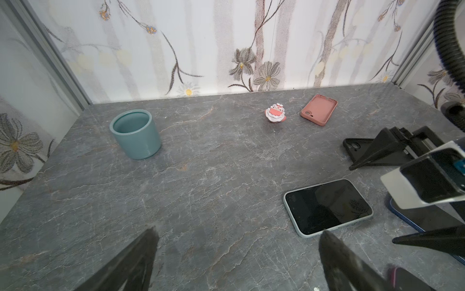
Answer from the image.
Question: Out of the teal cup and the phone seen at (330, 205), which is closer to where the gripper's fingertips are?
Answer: the phone

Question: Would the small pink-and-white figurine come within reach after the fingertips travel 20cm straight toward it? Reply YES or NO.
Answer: NO

